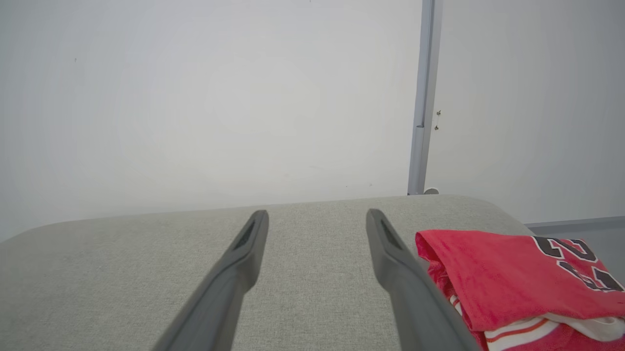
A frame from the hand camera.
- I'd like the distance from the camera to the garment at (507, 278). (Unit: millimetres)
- 207 millimeters.
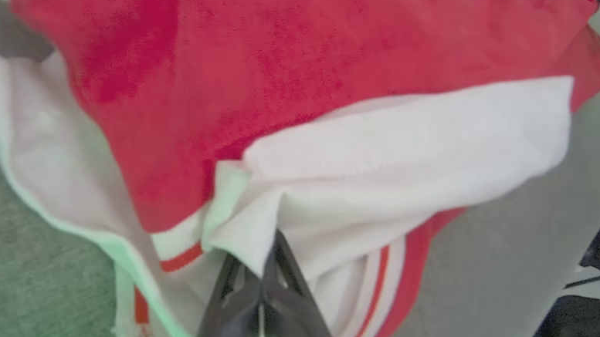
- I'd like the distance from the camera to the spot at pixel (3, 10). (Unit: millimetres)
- 103 millimeters.
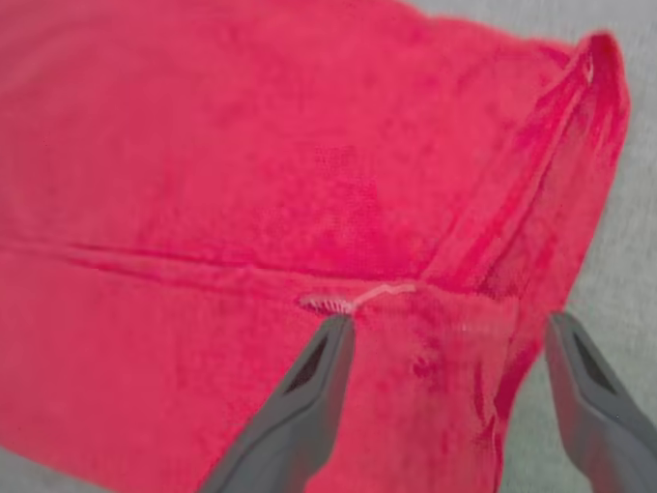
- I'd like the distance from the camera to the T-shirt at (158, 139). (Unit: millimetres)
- 231 millimeters.
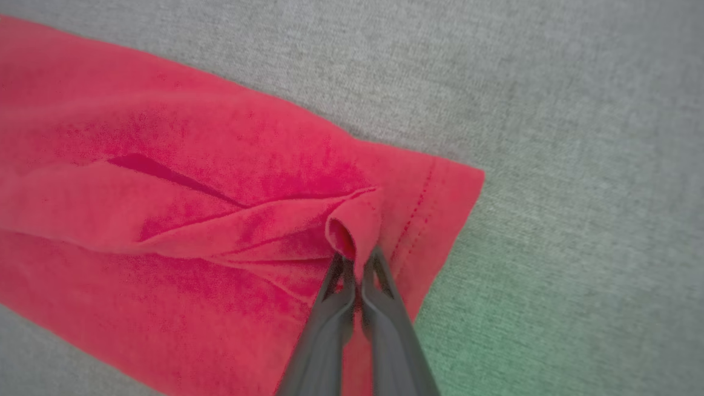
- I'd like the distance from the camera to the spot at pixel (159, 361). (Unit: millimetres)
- 123 millimeters.
